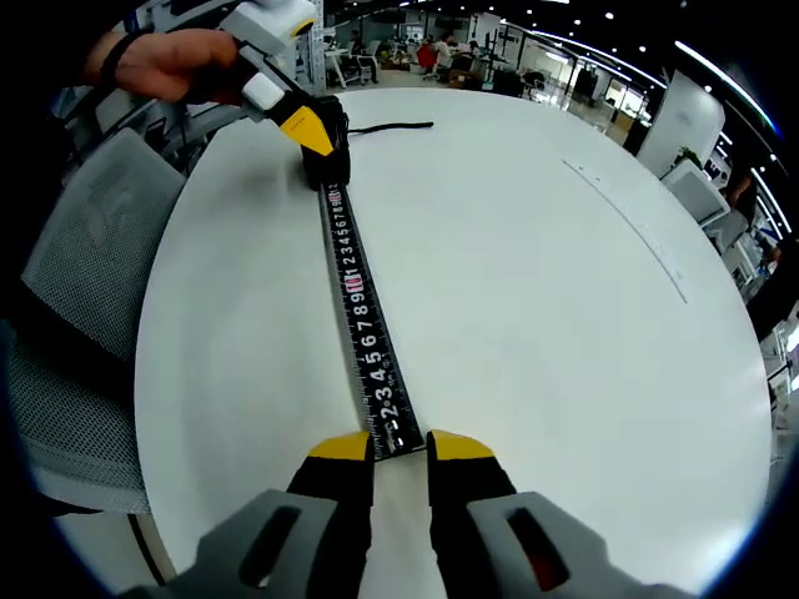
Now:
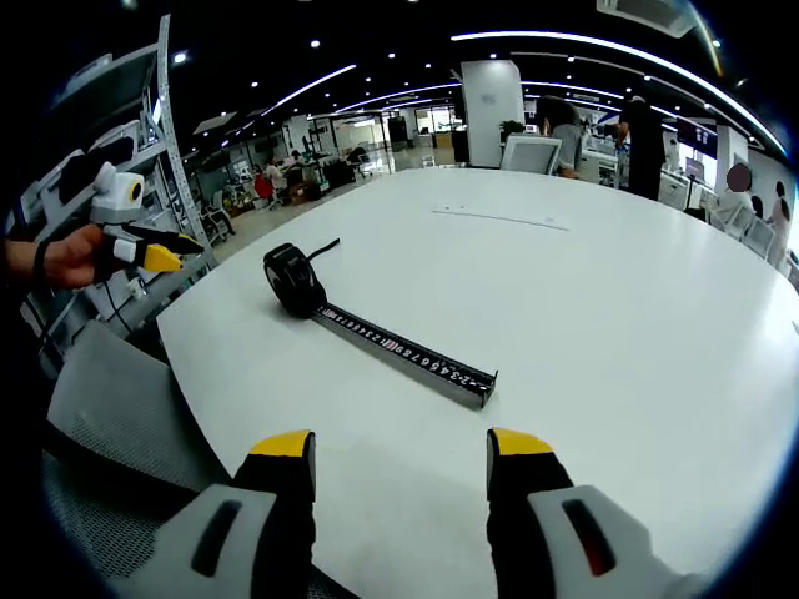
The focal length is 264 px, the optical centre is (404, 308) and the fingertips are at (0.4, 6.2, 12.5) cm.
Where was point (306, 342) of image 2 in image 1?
[292, 222]
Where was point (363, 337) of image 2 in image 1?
[332, 251]
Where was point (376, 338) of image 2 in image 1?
[348, 262]
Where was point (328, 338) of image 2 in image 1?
[310, 228]
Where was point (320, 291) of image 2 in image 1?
[344, 161]
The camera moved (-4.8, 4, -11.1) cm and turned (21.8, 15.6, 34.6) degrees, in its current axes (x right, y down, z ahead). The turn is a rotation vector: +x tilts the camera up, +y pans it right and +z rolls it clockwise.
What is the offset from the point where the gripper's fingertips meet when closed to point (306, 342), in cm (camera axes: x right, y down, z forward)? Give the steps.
In image 1: (292, 222)
Lens distortion: too large to triangulate
Depth by eye ≈ 28.3 cm
Right of the camera ≈ -11.0 cm
Down from the camera ≈ 3.9 cm
Offset = (right, down, depth) - fingertips = (-11.0, 3.9, 28.3) - (0.4, 6.2, 12.5) = (-11.4, -2.3, 15.8) cm
Between the fingers? no
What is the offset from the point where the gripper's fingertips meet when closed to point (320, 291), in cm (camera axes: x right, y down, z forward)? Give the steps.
In image 1: (344, 161)
Lens distortion: too large to triangulate
Depth by eye ≈ 31.8 cm
Right of the camera ≈ -10.5 cm
Down from the camera ≈ -2.1 cm
Offset = (right, down, depth) - fingertips = (-10.5, -2.1, 31.8) - (0.4, 6.2, 12.5) = (-10.9, -8.3, 19.3) cm
Between the fingers? no
